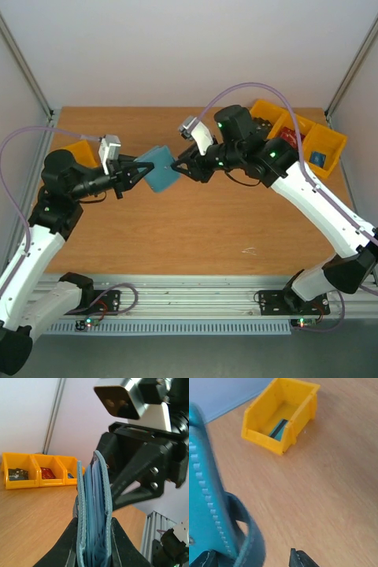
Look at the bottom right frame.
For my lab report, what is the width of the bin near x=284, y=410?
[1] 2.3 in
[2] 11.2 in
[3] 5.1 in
3
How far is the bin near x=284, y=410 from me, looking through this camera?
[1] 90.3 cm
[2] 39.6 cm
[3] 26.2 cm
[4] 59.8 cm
4
